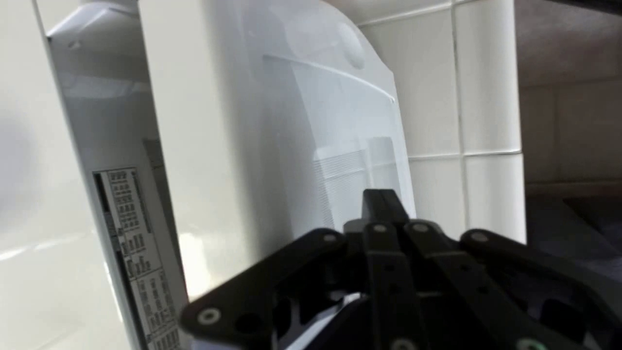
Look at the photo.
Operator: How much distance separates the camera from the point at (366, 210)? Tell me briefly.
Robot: Maybe 6.0 inches.
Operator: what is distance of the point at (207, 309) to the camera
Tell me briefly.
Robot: 3.4 inches.
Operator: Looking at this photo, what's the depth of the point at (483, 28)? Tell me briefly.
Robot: Depth: 13.8 inches.
